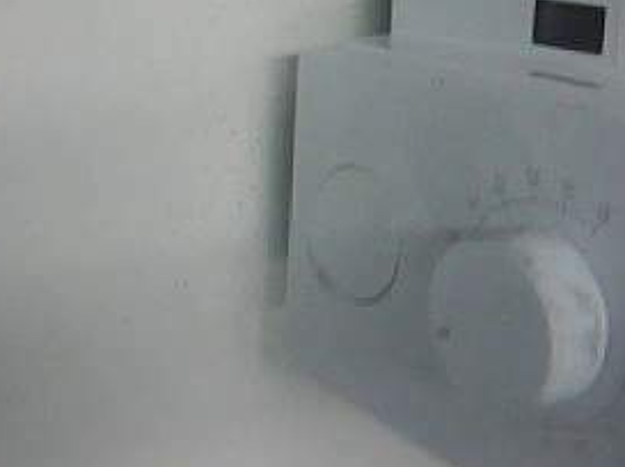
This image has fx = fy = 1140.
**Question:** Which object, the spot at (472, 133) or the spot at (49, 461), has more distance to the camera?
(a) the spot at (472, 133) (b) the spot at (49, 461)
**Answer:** (b) the spot at (49, 461)

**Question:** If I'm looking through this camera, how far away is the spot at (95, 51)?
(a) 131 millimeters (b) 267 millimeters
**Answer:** (b) 267 millimeters

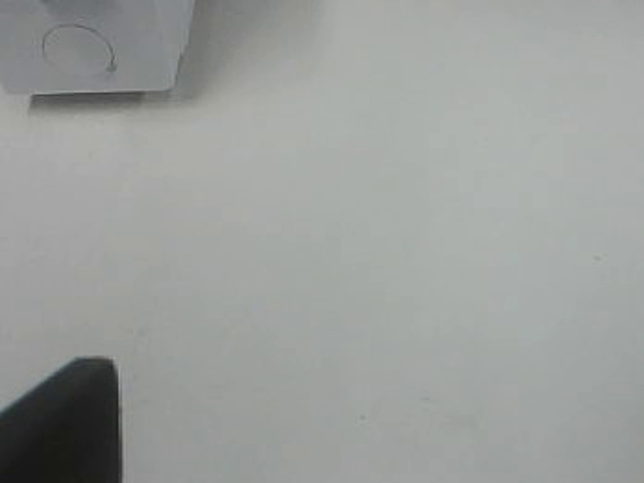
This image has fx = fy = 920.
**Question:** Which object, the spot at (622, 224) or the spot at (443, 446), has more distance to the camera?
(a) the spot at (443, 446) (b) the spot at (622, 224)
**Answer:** (b) the spot at (622, 224)

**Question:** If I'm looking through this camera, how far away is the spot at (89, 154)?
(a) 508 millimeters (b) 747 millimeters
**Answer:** (a) 508 millimeters

